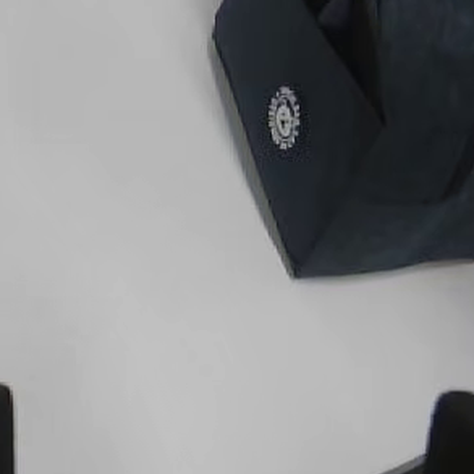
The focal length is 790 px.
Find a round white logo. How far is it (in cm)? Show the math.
Position in the image: (283, 109)
Edges: (284, 86), (284, 149)
Apparent size = 149 − 86 = 63 px
Physical size ≈ 3.4 cm
Distance from the camera = focal length × physical size / apparent size = 790 × 3.4 / 63 = 42.6 cm
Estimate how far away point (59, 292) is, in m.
0.430
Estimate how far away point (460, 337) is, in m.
0.423
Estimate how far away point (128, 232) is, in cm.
45.9
